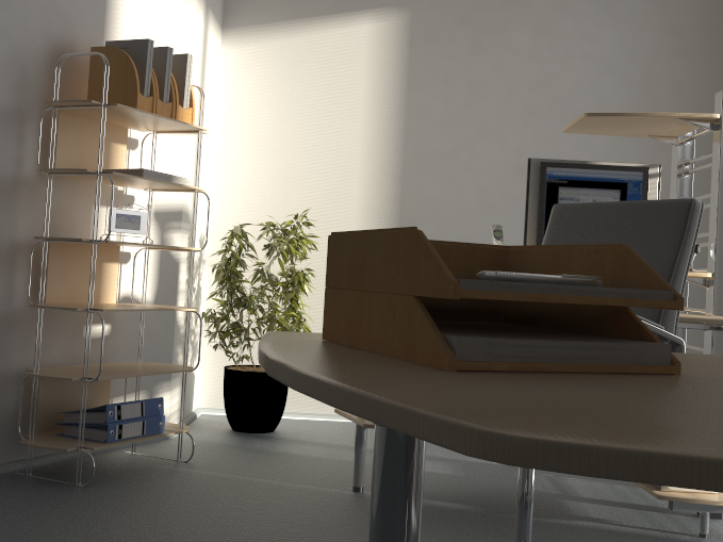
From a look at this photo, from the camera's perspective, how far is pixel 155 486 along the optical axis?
3.48 metres

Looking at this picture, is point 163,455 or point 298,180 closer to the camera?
point 163,455

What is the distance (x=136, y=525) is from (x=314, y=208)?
8.61 ft

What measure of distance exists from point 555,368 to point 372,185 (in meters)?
4.55

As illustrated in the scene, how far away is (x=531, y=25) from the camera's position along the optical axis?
208 inches

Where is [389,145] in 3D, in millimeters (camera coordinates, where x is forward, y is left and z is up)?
(5283, -156, 706)

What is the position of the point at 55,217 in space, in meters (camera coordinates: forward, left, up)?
(3.77, 1.21, 0.21)

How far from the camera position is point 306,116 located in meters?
5.28

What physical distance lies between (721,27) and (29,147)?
382cm

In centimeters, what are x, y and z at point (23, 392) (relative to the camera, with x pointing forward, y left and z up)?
(368, 129, -46)

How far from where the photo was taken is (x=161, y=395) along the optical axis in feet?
14.5

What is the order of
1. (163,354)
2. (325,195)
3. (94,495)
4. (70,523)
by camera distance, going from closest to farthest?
(70,523), (94,495), (163,354), (325,195)

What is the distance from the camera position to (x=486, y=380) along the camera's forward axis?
68cm

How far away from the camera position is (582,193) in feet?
12.0

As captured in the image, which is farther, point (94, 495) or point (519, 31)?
point (519, 31)

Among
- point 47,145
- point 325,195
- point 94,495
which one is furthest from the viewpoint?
point 325,195

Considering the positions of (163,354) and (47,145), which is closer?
(47,145)

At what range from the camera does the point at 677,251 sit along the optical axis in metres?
2.30

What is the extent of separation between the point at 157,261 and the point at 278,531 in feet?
5.76

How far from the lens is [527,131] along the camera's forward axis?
208 inches

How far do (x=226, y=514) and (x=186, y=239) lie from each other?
6.00ft

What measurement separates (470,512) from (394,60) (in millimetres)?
2837

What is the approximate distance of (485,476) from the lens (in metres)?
3.95
